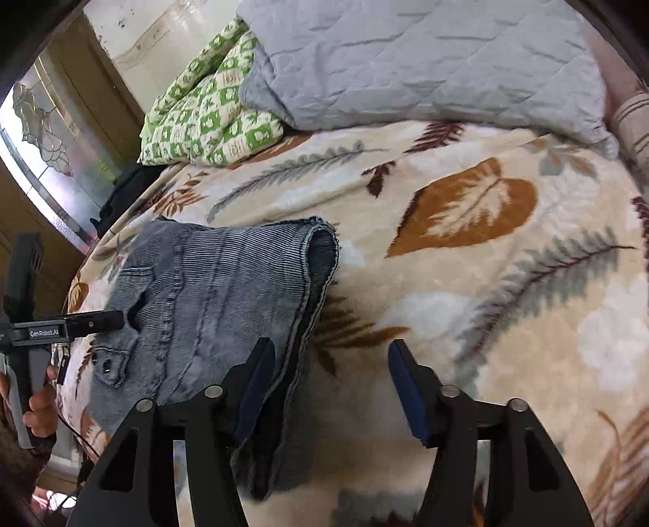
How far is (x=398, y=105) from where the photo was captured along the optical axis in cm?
27.9

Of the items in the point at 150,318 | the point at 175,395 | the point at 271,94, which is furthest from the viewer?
the point at 271,94

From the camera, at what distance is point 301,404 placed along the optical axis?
147 mm

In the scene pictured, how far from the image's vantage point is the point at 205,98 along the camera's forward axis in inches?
12.57

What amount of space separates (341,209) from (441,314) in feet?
0.461

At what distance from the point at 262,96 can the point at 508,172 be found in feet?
1.201

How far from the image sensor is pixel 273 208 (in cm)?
26.9

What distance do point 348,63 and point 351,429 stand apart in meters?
0.408

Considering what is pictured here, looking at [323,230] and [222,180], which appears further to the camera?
[222,180]

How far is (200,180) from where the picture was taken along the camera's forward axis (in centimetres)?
39.5

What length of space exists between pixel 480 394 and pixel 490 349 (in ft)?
0.099

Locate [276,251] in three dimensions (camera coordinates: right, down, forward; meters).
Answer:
(-0.031, -0.016, 0.145)

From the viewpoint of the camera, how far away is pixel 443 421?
6.4 centimetres

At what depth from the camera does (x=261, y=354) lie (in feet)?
0.319

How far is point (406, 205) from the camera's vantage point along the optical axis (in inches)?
8.53

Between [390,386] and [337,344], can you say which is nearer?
[390,386]

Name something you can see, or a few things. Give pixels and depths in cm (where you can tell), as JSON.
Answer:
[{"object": "glass-panelled door", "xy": [44, 134]}, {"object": "pants", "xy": [211, 292], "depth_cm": 15.2}]

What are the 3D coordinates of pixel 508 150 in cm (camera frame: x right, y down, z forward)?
(22.1, -15.7, 21.9)
